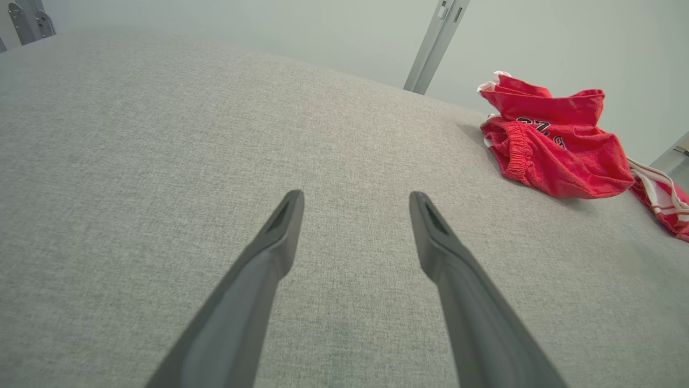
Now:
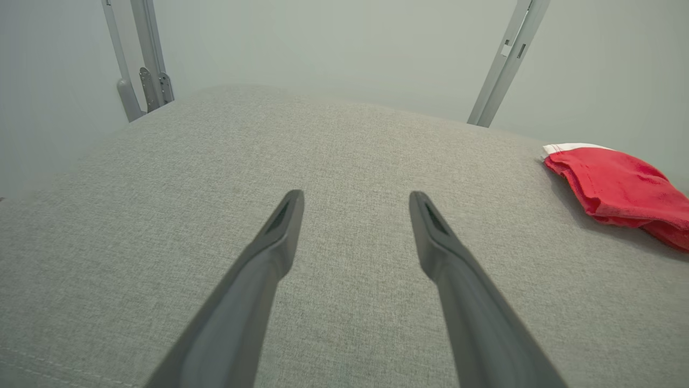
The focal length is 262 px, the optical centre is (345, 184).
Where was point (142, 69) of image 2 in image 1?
[11, 5]
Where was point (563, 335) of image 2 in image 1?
hidden
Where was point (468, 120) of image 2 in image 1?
[405, 86]
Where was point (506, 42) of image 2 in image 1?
[443, 3]
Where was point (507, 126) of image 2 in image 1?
[441, 94]
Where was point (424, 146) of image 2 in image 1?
[342, 109]
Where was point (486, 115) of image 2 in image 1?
[423, 80]
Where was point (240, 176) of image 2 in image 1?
[84, 140]
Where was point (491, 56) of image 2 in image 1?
[428, 17]
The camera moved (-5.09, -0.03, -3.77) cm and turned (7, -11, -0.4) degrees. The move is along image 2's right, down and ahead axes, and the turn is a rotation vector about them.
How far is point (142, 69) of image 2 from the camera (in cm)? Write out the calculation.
In image 1: (11, 5)
Lens distortion: too large to triangulate
Estimated depth ≈ 77.0 cm
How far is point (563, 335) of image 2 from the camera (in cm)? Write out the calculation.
In image 1: hidden, so can't triangulate
Estimated depth ≈ 18.3 cm
